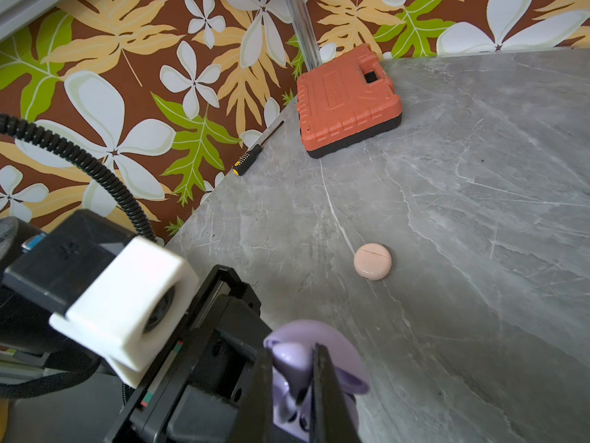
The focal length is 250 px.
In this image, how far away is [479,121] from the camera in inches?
16.53

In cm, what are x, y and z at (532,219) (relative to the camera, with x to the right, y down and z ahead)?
(28.6, -0.2, 31.3)

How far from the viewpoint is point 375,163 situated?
1.507 ft

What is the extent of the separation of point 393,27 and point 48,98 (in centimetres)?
72.8

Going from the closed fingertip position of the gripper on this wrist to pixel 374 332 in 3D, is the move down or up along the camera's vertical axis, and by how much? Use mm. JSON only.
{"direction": "down", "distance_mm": 77}

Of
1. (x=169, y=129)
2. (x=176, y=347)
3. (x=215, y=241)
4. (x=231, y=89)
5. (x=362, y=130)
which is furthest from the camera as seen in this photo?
(x=231, y=89)

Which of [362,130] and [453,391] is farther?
[362,130]

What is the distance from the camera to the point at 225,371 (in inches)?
5.74

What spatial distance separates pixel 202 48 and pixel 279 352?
2.180 ft

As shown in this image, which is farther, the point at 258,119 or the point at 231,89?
the point at 258,119

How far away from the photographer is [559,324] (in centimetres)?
25.3

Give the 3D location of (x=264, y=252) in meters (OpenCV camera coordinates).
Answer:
(-0.057, 0.053, 0.448)

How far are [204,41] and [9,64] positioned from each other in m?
0.346

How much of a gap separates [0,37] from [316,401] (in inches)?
22.95

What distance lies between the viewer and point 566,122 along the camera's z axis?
1.190 feet

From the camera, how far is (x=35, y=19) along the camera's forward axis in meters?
0.364

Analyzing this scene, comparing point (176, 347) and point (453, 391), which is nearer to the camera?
point (176, 347)

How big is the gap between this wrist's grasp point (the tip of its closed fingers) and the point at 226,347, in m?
0.065

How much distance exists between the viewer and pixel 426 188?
0.391m

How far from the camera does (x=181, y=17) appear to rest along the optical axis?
0.516 metres

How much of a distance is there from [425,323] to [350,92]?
418mm

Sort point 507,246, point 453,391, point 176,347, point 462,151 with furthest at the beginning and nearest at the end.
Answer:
point 462,151 > point 507,246 > point 453,391 > point 176,347

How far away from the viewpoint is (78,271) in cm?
7.5

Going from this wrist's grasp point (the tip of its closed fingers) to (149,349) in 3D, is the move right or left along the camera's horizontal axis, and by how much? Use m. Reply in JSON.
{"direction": "left", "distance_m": 0.047}

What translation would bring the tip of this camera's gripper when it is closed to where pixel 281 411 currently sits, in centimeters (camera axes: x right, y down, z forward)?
(-0.3, 2.3, 0.8)

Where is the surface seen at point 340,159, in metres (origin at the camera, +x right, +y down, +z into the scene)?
(0.090, -0.116, 0.502)

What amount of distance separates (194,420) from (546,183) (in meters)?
0.444
